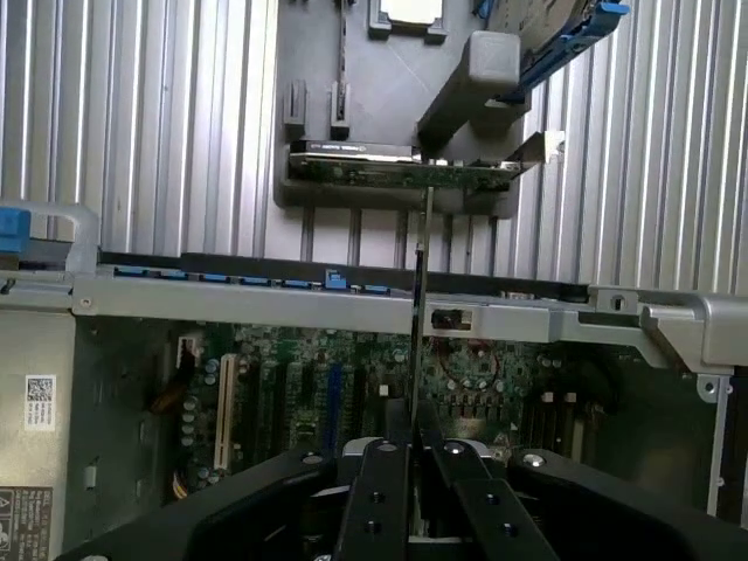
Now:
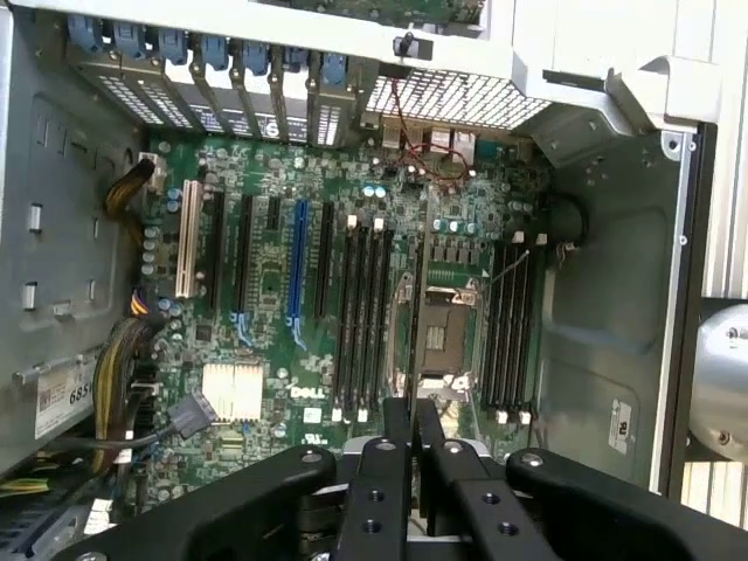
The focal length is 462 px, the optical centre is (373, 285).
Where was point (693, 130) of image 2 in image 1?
[730, 372]
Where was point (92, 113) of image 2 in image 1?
[138, 334]
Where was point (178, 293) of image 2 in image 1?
[216, 465]
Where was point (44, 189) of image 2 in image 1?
[99, 442]
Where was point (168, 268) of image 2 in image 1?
[207, 435]
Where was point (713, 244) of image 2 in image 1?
hidden
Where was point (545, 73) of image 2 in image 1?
[580, 315]
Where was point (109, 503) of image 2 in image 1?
out of view
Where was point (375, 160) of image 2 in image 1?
hidden
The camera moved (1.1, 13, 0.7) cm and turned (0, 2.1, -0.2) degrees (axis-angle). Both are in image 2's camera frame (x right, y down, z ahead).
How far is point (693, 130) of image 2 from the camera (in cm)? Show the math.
Match in image 1: (730, 372)
Lens distortion: small
Corrected for the turn = (730, 372) rotated by (0, -2.1, 0.2) degrees = (703, 371)
Parallax in y = 371 - 130 = 241 px
Pixels from centre = 371 - 285 = 86 px
Depth = (focal length * move down - pixels from centre * move ahead) / parallax = (462 * 13 - 86 * 0.7) / 241 = (6006 - 60.2) / 241 = 5945.8 / 241 = 24.7 cm
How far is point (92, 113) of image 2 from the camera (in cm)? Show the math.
Match in image 1: (138, 334)
Lens distortion: small
Corrected for the turn = (138, 334) rotated by (0, -2.1, 0.2) degrees = (116, 334)
Parallax in y = 334 - 113 = 221 px
Pixels from centre = 334 - 285 = 49 px
Depth = (focal length * move down - pixels from centre * move ahead) / parallax = (462 * 13 - 49 * 0.7) / 221 = (6006 - 34.3) / 221 = 5971.7 / 221 = 27.0 cm
